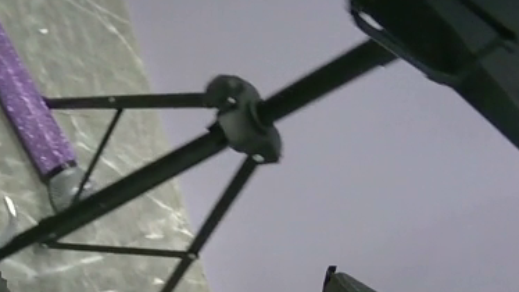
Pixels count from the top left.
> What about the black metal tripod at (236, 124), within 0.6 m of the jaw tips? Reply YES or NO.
YES
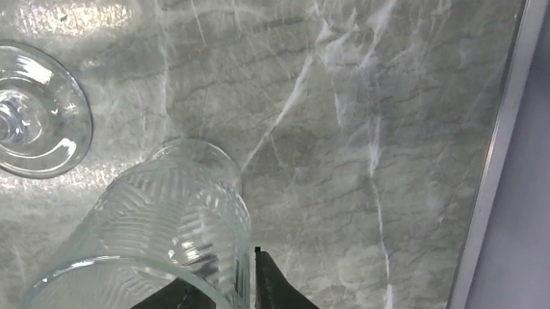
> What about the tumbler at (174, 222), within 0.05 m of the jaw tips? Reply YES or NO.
YES
